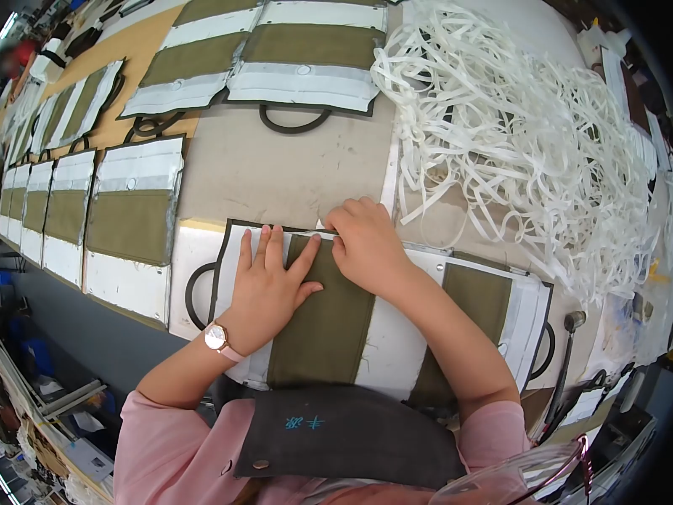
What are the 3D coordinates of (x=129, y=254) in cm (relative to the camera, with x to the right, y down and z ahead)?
(-35.0, 0.1, 33.7)

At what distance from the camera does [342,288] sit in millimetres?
336

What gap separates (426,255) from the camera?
33.7cm

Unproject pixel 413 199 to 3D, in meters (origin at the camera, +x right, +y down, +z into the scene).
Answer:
(0.108, -0.074, 0.345)

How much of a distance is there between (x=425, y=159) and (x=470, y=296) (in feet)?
0.662

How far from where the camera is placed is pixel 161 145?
33.5cm

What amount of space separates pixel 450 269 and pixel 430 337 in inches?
4.24

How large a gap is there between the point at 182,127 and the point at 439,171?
42.2 cm

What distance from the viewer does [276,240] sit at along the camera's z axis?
305mm

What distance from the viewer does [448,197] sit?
344 mm

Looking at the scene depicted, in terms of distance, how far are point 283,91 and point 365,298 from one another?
328 mm

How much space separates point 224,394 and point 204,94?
0.510 metres

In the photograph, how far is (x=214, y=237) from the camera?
347 mm

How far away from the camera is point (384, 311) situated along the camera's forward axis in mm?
334

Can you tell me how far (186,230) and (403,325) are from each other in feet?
1.127

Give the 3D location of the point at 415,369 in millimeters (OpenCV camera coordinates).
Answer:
(116, 164, 330)

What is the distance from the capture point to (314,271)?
34.0cm

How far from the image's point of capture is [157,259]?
33.6 centimetres
